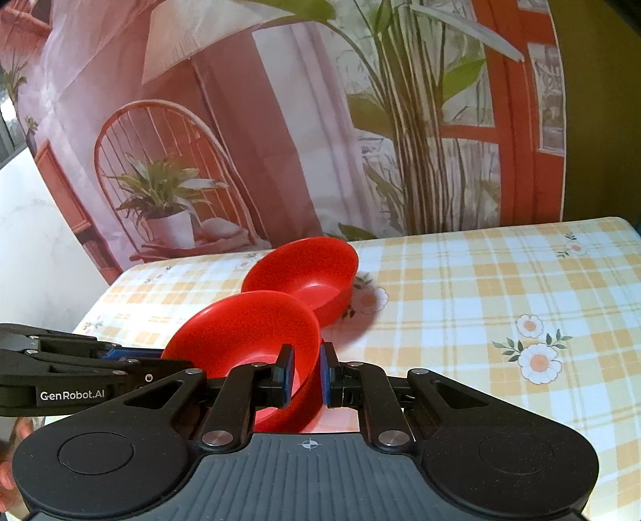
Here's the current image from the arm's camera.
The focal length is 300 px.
The spot at column 289, row 150 sits deeper in the scene than the spot at column 494, row 205, by 7.0 cm.
Between the spot at column 453, row 428 and the spot at column 297, row 184, the object deeper in the scene is the spot at column 297, row 184.
How much farther the spot at column 267, row 106 is than the spot at column 333, row 419 from the camera: 16.3 cm.
Between the spot at column 289, row 150 and the spot at column 333, row 419, the distance is 37.0 cm.
The straight-line distance between the spot at column 267, row 106 and the spot at column 453, row 428 is 43.8 cm.
In camera coordinates, the spot at column 433, row 83 has a depth of 28.4 cm.
The Euclidean distance from the spot at column 297, row 184 to the spot at column 494, row 205 measures 30.4 cm.
